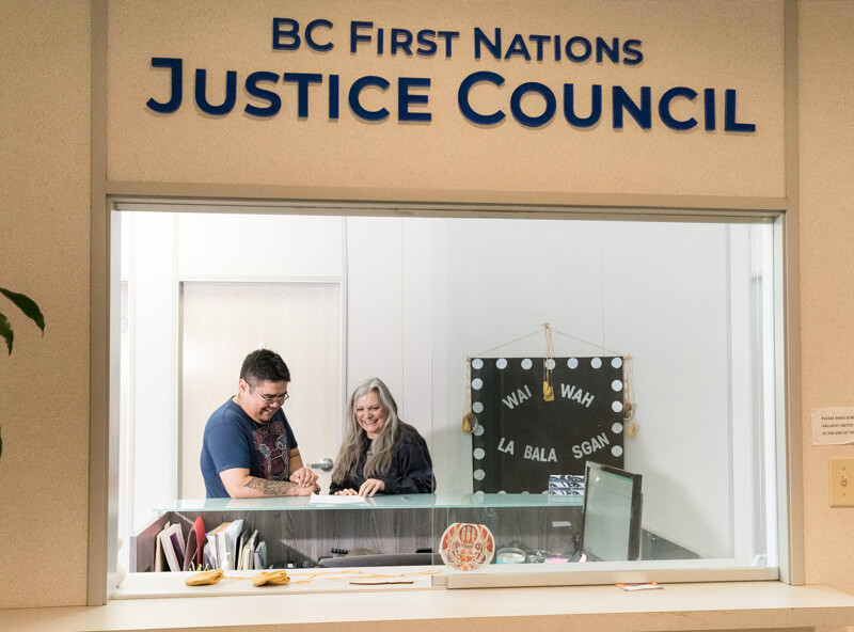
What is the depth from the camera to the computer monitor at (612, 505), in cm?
222.5
